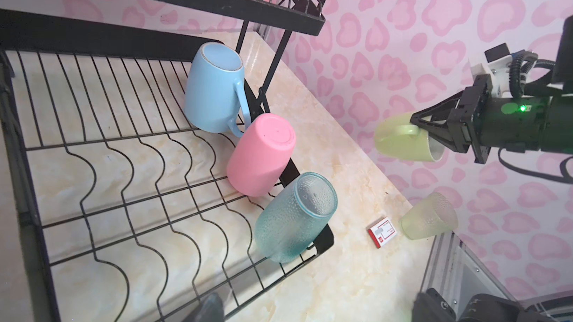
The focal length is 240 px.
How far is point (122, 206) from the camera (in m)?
0.271
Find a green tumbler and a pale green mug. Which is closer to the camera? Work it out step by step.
Green tumbler: at (429, 216), depth: about 48.5 cm
Pale green mug: at (400, 142), depth: about 37.9 cm
Depths: 37.9 < 48.5
Closer: pale green mug
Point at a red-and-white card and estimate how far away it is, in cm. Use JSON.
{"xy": [383, 231], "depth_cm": 49.0}
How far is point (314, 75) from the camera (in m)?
0.695
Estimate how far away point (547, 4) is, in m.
0.397
